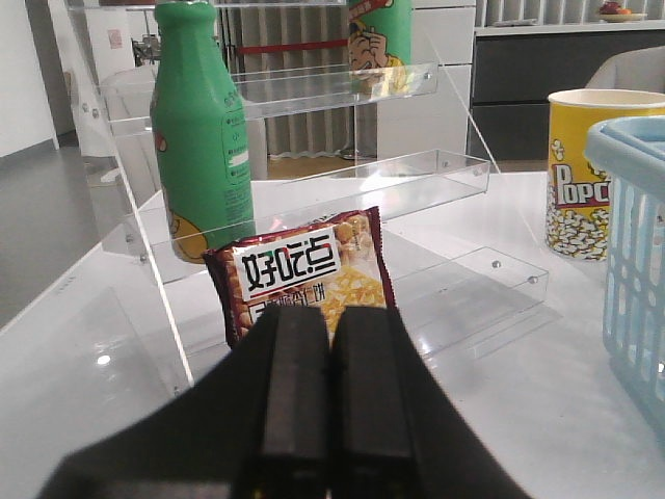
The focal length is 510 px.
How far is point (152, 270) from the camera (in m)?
0.34
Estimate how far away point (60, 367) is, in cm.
43.9
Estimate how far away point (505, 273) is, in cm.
56.1
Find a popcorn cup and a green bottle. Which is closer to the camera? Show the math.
Popcorn cup: at (578, 187), depth ≈ 55.2 cm
Green bottle: at (197, 114), depth ≈ 34.3 cm
Compare the depths: 34.3 < 55.2
Closer to the camera: green bottle
